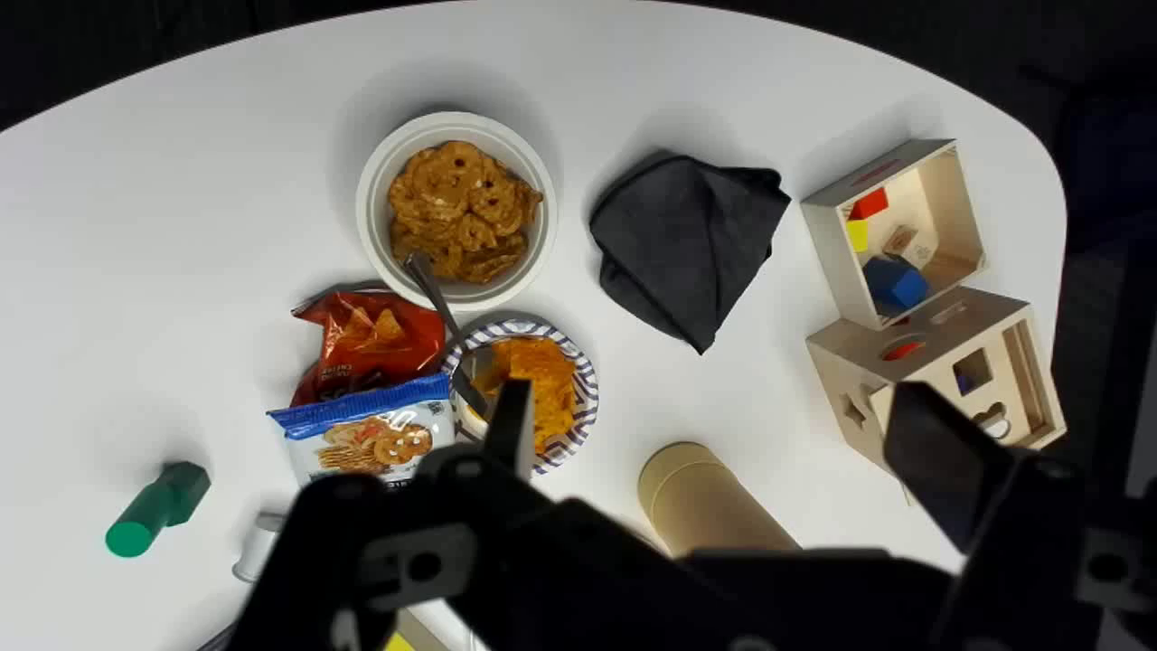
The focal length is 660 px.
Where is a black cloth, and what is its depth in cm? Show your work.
Position in the image: (684, 220)
Edges: (630, 311), (723, 168)
Span in the image = sqrt((723 - 630)^2 + (311 - 168)^2) = 171 px
Real span: about 14.5 cm
Depth = focal length * real span / span in the image = 660 * 14.5 / 171 = 56.0 cm
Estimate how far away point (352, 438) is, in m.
0.523
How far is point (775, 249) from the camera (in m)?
0.648
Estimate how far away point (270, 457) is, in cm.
59.1
